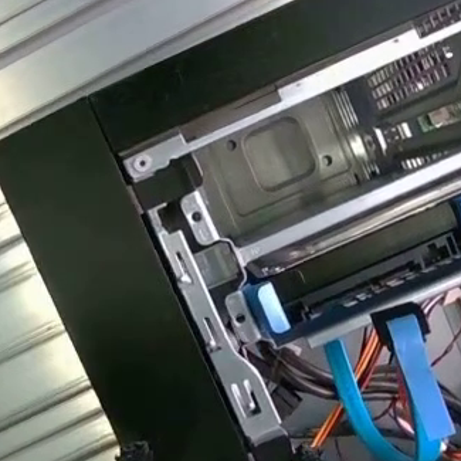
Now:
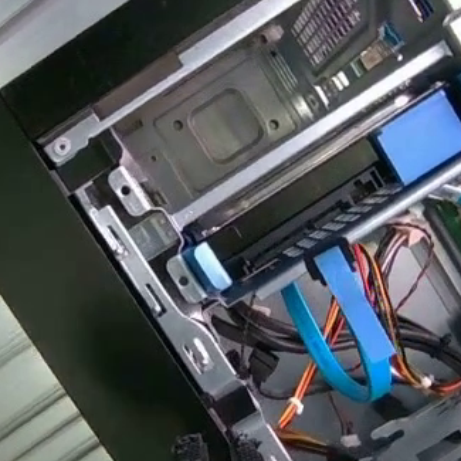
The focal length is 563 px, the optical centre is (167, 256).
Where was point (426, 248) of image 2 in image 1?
[460, 310]
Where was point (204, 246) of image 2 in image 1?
[268, 286]
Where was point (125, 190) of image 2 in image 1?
[196, 217]
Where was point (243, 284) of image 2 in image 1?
[297, 329]
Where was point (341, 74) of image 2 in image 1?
[405, 123]
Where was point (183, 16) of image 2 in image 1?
[292, 51]
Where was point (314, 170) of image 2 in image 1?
[389, 227]
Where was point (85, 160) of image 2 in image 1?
[164, 181]
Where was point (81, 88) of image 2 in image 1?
[174, 107]
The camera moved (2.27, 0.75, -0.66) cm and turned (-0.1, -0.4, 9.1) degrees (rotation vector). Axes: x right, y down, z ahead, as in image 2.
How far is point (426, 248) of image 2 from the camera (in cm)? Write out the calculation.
In image 1: (460, 310)
Lens distortion: small
With the camera's turn undone = (460, 310) rotated by (0.1, 0.4, -9.1) degrees = (470, 262)
Disparity in x = 470 - 426 = 44 px
Pixels from centre = 470 - 167 = 303 px
Depth = (focal length * move right - pixels from centre * move ahead) / disparity = (563 * 2.27 - 303 * (-0.66)) / 44 = (1278.01 - (-199.98)) / 44 = 1477.99 / 44 = 33.6 cm
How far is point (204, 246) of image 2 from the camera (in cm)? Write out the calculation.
In image 1: (268, 286)
Lens distortion: small
With the camera's turn undone = (268, 286) rotated by (0.1, 0.4, -9.1) degrees = (275, 268)
Disparity in x = 275 - 204 = 71 px
Pixels from centre = 275 - 167 = 108 px
Depth = (focal length * move right - pixels from centre * move ahead) / disparity = (563 * 2.27 - 108 * (-0.66)) / 71 = (1278.01 - (-71.28)) / 71 = 1349.29 / 71 = 19.0 cm
